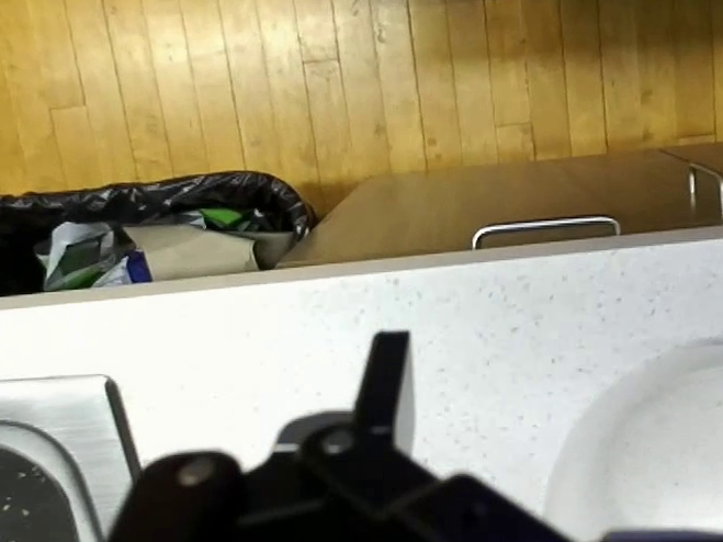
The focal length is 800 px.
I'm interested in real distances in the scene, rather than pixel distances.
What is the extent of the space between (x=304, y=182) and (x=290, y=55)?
196mm

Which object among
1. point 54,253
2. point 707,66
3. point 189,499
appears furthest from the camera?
point 707,66

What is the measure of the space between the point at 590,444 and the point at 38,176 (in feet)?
3.725

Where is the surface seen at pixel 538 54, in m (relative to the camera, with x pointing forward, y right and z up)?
(1.217, 0.272, 0.334)

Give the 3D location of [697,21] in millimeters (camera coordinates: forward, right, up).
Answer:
(1175, 512, 383)

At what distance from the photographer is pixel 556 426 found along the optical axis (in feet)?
1.492

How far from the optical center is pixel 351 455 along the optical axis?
0.373 feet

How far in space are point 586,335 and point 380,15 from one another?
2.975ft

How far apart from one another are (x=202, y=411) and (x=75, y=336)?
0.266 ft

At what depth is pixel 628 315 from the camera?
43.5cm

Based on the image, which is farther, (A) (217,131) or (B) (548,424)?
(A) (217,131)

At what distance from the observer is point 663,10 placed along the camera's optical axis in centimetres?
117.9

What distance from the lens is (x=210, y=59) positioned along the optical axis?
1284 mm

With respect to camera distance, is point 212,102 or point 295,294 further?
point 212,102

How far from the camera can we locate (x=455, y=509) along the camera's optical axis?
0.092m

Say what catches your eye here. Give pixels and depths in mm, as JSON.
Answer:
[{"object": "bowl", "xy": [712, 430], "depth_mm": 442}]

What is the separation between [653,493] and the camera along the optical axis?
1.494ft

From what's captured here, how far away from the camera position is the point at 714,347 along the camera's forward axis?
16.80 inches
